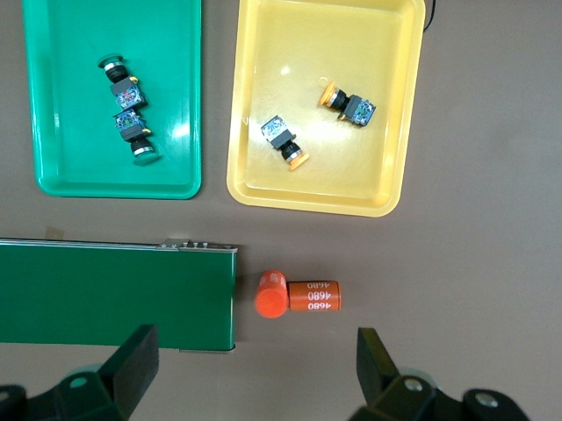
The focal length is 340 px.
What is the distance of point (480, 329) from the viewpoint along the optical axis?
1.893ft

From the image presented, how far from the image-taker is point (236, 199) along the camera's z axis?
1.696ft

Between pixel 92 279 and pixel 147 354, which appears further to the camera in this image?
pixel 92 279

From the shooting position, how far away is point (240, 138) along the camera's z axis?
0.51 m

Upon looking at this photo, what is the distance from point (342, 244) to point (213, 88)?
31.9cm

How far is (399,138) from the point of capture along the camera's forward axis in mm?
511

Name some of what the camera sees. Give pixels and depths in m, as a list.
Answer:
- orange cylinder (299, 295): 0.521 m

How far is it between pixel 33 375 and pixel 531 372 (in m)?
0.86

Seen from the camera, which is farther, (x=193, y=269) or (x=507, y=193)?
(x=507, y=193)

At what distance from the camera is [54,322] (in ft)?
1.62

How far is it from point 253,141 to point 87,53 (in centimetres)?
28.5

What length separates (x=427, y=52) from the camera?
0.51 meters

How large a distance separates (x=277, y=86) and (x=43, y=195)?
41.1 centimetres

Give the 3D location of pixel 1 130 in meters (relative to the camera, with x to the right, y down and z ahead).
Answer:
(-0.441, -0.128, 0.527)

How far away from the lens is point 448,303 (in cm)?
57.0

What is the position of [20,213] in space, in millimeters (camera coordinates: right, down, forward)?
(-425, 2, 545)

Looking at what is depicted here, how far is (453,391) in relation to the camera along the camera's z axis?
592 mm

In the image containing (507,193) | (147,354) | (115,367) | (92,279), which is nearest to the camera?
(115,367)
